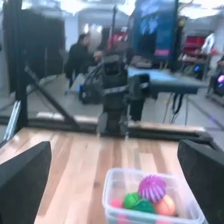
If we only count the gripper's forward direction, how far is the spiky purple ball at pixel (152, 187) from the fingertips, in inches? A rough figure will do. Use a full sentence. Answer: To be level with the spiky purple ball at pixel (152, 187), the gripper must still advance 9 in.
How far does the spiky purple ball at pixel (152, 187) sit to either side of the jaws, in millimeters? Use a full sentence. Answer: The left/right gap between the gripper fingers and the spiky purple ball at pixel (152, 187) measures 97 mm to the right.
